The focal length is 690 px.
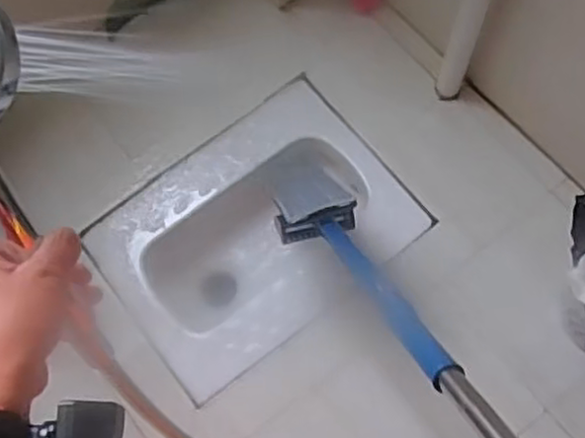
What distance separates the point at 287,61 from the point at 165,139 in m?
0.30

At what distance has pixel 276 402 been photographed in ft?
3.98

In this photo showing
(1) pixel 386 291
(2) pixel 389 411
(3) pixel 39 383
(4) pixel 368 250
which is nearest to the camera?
(3) pixel 39 383

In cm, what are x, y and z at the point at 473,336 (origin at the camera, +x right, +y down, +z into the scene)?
(33.5, 21.9, 125.7)

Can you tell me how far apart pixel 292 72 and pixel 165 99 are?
0.863 feet

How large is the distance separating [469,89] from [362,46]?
239 millimetres

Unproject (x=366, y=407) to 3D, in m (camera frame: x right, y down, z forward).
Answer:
(0.131, 0.337, 1.201)

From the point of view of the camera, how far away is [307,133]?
1424 mm

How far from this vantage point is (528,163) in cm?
130.9

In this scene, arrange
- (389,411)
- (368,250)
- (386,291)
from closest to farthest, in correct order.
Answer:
(386,291) < (389,411) < (368,250)

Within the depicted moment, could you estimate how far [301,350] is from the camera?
4.061 ft

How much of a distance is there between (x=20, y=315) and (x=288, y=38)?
1.16m

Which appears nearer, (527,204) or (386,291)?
(386,291)

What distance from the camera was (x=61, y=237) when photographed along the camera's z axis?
41.0cm

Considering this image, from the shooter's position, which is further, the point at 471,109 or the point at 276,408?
the point at 471,109

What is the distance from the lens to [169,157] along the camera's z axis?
138.0 cm

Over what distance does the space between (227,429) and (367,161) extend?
58.5 cm

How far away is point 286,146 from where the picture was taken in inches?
55.82

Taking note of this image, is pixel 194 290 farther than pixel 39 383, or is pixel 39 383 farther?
pixel 194 290

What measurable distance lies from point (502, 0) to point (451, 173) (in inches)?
12.98

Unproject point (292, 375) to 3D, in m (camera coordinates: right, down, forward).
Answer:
(-0.001, 0.284, 1.227)

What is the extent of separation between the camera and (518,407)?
121.6 centimetres

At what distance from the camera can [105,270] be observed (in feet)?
4.34
